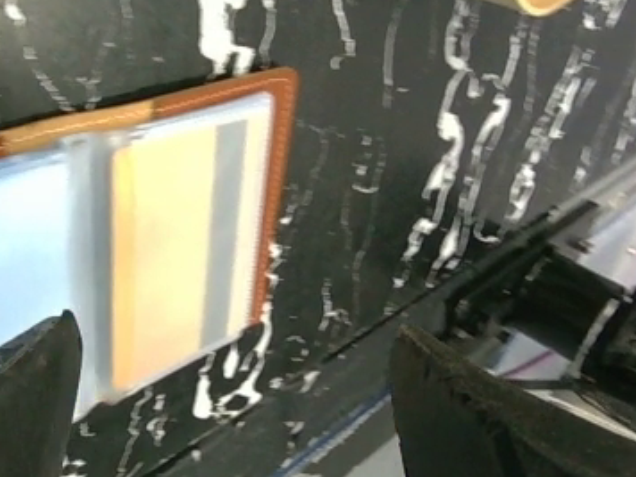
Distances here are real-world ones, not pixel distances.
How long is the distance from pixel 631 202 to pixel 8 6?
620mm

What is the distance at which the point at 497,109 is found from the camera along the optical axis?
365 millimetres

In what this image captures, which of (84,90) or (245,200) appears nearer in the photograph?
(84,90)

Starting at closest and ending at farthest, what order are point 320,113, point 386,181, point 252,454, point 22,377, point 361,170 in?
point 22,377 → point 320,113 → point 361,170 → point 386,181 → point 252,454

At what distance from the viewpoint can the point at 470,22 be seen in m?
0.306

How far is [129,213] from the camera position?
193 mm

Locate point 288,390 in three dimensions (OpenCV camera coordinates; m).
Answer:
(-0.015, 0.073, 0.339)

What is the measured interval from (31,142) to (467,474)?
0.412ft

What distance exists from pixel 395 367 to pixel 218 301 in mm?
112

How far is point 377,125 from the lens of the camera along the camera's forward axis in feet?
0.944

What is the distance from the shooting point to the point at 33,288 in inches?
7.00

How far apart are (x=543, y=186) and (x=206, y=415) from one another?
285mm

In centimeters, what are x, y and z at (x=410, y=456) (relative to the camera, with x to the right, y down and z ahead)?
(1.6, 4.0, 13.0)

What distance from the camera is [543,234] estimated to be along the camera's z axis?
0.512 metres

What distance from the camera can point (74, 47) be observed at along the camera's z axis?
167mm

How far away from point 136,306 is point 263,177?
0.059 meters

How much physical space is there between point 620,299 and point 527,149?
0.410 feet

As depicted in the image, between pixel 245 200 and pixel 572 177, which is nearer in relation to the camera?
pixel 245 200

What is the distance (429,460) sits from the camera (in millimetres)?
118

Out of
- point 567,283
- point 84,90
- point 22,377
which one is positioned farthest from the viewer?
point 567,283

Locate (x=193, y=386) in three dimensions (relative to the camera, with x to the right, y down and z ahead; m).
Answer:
(-0.050, 0.059, 0.275)

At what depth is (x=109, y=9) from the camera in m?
0.170
